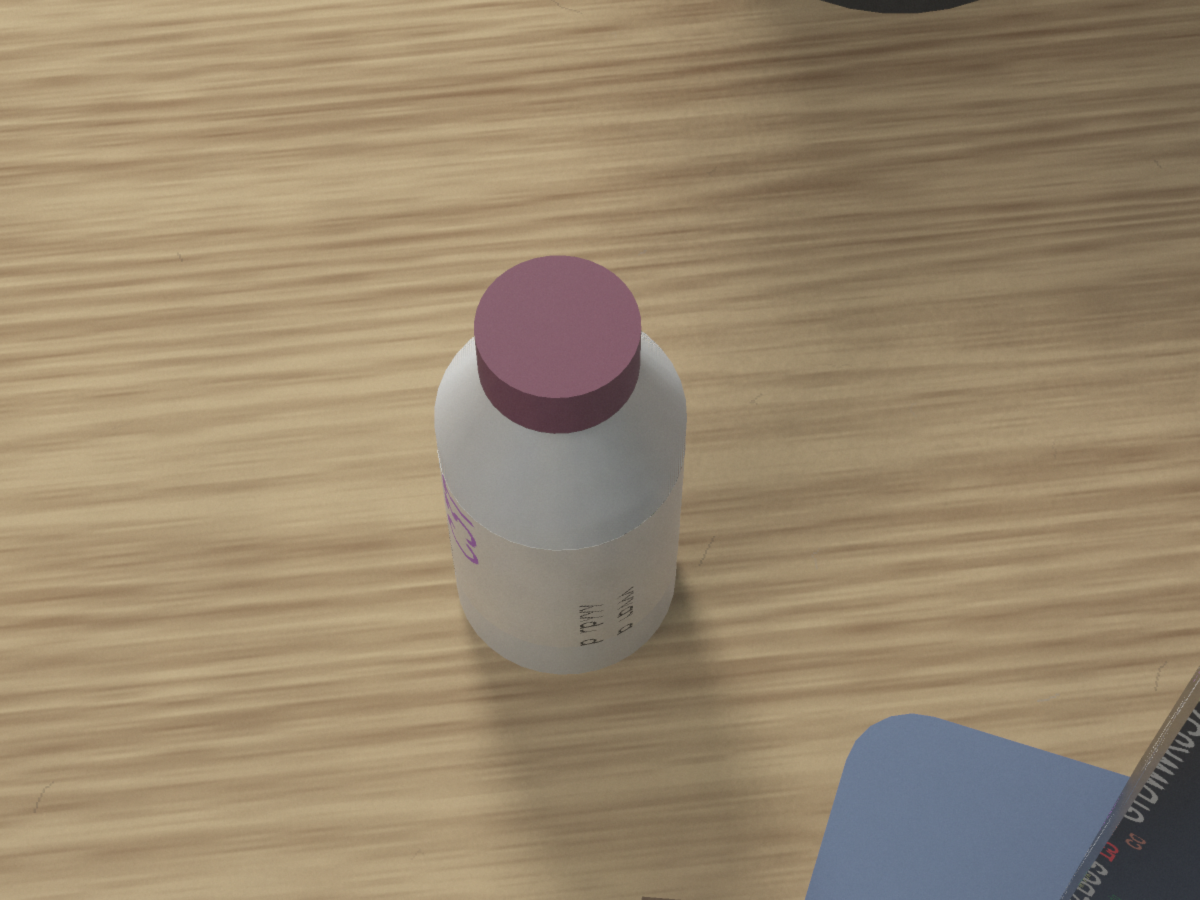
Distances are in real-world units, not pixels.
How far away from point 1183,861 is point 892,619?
6.37 inches

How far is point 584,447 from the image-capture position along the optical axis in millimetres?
393

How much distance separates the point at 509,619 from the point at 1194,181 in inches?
8.22

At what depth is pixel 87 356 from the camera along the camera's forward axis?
1.650ft

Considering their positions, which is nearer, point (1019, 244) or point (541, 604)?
point (541, 604)

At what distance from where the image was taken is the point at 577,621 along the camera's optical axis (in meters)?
0.440

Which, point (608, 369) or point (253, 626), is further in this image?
point (253, 626)

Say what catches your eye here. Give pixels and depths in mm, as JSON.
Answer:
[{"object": "bottle", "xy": [562, 468], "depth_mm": 395}]

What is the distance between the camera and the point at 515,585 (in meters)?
0.429

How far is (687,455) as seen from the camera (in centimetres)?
49.0

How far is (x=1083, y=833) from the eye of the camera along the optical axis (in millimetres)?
447

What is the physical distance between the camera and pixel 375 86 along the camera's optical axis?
0.541 meters

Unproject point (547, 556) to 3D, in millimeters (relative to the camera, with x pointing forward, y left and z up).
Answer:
(413, 10, -20)

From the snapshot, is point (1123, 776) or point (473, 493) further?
point (1123, 776)

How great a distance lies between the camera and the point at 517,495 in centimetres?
39.9

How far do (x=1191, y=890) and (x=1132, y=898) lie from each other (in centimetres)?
1.6

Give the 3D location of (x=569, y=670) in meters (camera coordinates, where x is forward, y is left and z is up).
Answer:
(0.463, 0.007, -0.047)

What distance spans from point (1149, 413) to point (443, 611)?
168mm
